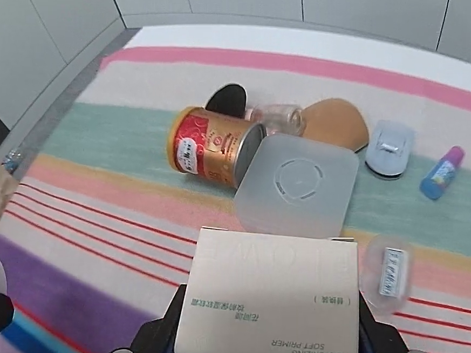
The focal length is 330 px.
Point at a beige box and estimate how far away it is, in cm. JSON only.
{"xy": [271, 307], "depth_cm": 9.1}
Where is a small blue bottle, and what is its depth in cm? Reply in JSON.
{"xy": [439, 178], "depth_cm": 23.8}
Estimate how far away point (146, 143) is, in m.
0.311
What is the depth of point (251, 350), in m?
0.086
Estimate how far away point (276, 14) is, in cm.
104.5
